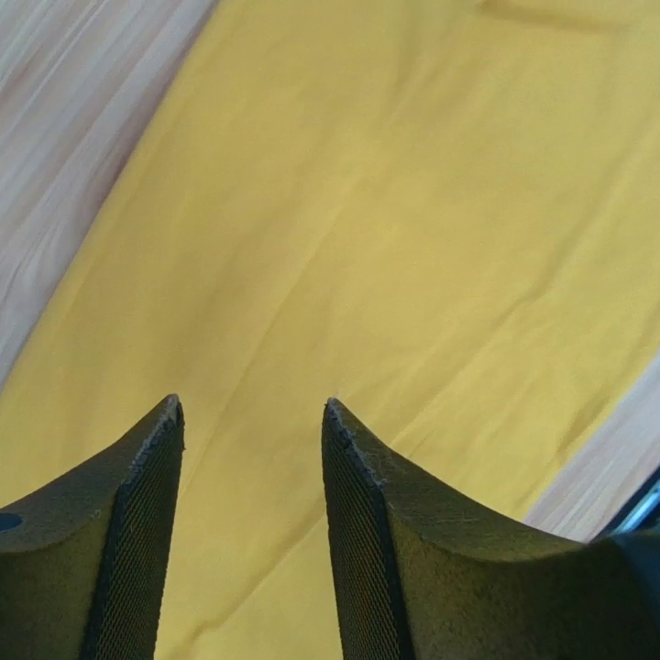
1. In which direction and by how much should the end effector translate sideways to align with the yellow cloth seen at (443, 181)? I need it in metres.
Right: 0.105 metres
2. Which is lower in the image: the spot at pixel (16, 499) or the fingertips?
The spot at pixel (16, 499)
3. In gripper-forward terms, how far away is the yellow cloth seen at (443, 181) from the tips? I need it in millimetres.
Approx. 199 millimetres
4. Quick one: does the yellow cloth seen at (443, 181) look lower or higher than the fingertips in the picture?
Higher
